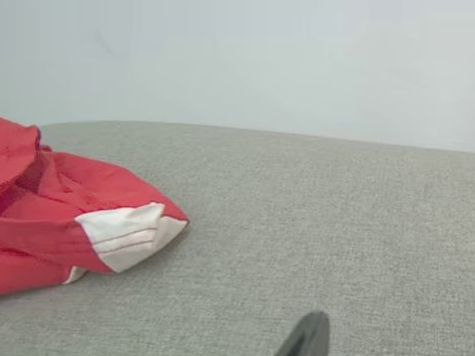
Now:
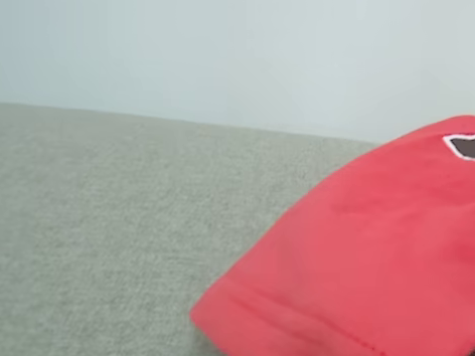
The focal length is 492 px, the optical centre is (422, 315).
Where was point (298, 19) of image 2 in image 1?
[428, 54]
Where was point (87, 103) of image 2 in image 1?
[256, 126]
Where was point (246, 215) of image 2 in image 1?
[412, 203]
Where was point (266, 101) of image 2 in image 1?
[397, 122]
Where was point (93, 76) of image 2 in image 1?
[262, 105]
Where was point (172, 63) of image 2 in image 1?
[324, 93]
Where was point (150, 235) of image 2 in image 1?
[350, 215]
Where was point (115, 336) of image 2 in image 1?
[344, 274]
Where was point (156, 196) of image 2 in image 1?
[347, 190]
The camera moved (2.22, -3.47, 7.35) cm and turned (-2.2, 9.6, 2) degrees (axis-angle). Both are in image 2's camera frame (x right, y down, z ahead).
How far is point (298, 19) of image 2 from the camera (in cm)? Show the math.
In image 1: (428, 54)
Lens distortion: too large to triangulate
Depth: about 45.0 cm
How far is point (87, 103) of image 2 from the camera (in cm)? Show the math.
In image 1: (256, 126)
Lens distortion: too large to triangulate
Depth: about 45.9 cm
